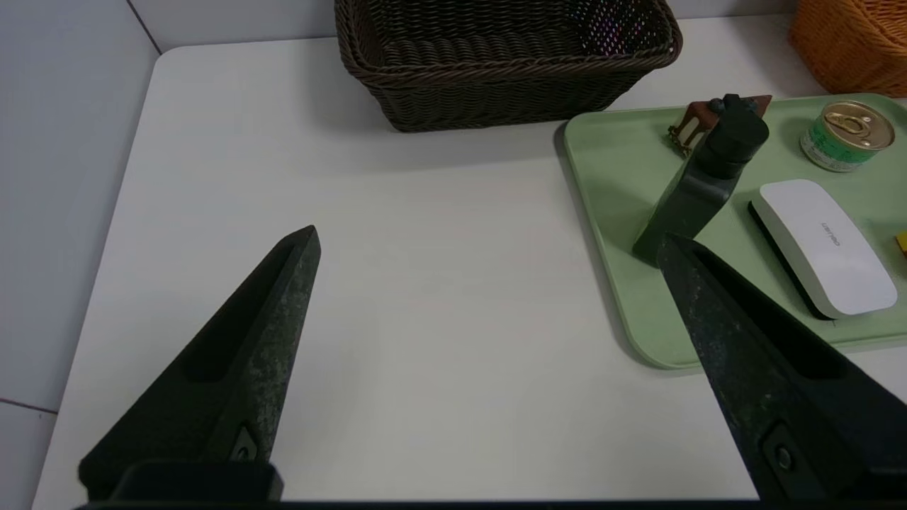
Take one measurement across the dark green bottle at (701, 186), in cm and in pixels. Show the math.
True size ≈ 13.8 cm
Opposite edges: (652, 264), (751, 109)
Size in pixels = sqrt((751 - 652)^2 + (264 - 109)^2) = 184 px
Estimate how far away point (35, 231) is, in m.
0.33
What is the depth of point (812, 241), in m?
0.37
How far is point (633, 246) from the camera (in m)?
0.39
